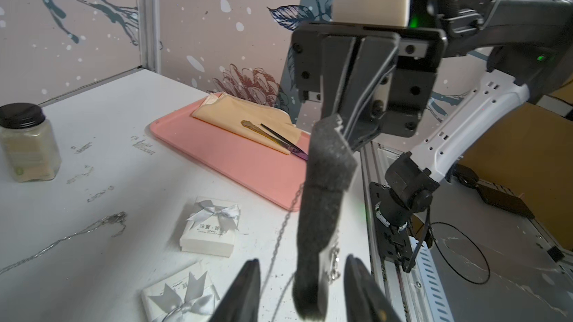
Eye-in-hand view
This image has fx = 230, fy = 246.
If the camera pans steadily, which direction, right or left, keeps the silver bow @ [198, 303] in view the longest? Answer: left
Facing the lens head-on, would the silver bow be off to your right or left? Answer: right
